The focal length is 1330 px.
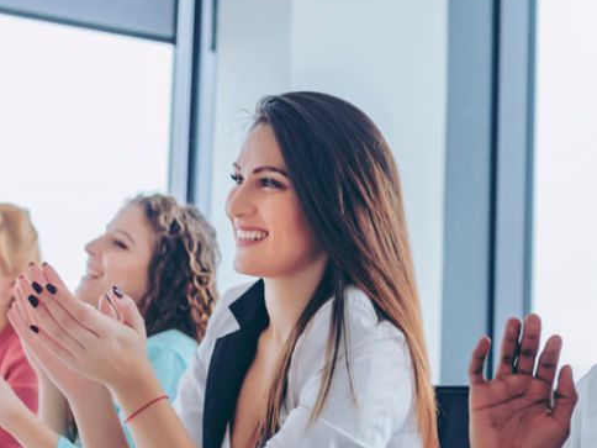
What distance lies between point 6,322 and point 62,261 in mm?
1017

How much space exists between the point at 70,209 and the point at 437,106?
1.25 m

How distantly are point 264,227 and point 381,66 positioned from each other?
2091mm

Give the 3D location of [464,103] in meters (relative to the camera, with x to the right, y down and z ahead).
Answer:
(0.54, -0.40, 4.34)

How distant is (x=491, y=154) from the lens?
4.38 metres

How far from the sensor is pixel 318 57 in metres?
4.15

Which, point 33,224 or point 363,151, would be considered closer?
point 363,151

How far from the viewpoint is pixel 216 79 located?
4.61 meters

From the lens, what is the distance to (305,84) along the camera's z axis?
4124mm

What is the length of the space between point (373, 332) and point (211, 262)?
1063 millimetres

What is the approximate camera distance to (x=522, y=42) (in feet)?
14.3

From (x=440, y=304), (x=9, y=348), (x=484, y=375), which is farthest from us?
(x=440, y=304)

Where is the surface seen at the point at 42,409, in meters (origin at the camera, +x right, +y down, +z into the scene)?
(-0.55, 0.40, 2.95)

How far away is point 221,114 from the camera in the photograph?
14.9ft

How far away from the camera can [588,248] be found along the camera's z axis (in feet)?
12.8

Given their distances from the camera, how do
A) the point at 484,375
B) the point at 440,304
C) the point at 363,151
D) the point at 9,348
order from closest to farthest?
the point at 484,375 → the point at 363,151 → the point at 9,348 → the point at 440,304

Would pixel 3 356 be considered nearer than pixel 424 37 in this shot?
Yes

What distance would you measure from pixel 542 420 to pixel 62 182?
295cm

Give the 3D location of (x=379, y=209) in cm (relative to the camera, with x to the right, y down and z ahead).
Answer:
(14, -3, 227)

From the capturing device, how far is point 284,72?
4134mm

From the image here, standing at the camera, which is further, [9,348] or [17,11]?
[17,11]

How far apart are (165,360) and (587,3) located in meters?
1.87

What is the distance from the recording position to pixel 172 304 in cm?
309
